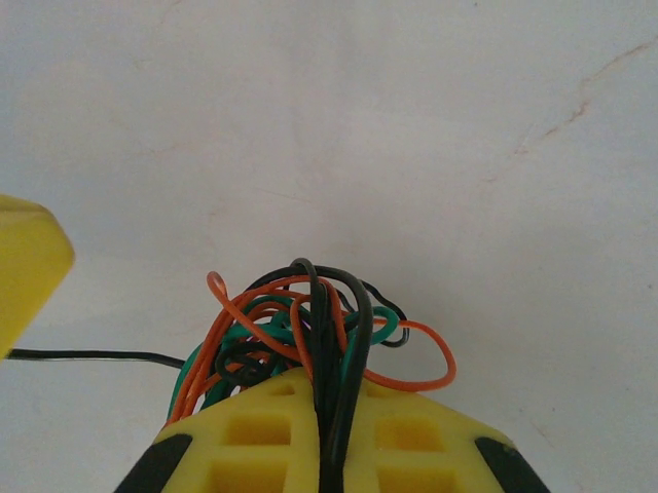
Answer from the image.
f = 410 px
Looking at the surface at [247, 384] and the surface at [204, 185], the camera sits closer to the surface at [247, 384].
The offset in depth of the surface at [574, 261] relative to the surface at [216, 396] is 2.1 centimeters.
The estimated depth of the surface at [506, 319] from the camera is 12.7 centimeters.
The distance from the camera to the surface at [45, 48] comes out to 24.6 centimeters.
The surface at [506, 319] and the surface at [204, 185] sit about 13.7 centimeters from each other.
The depth of the surface at [34, 428] is 24.3 centimeters.
